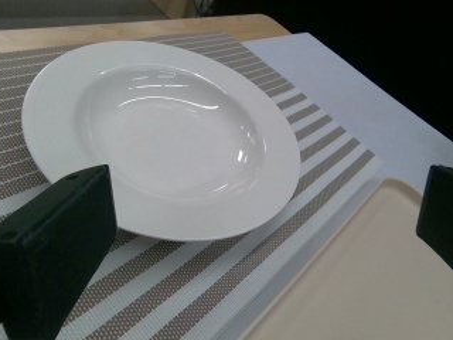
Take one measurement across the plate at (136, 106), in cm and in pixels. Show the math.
Actual span ≈ 20.4 cm
Edge pixels: (49, 64), (275, 214)
Span in the image = √((275 − 49)² + (214 − 64)²) = 271 px
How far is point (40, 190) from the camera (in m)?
0.206
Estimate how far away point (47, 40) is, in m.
0.337
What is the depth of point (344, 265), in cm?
25.1
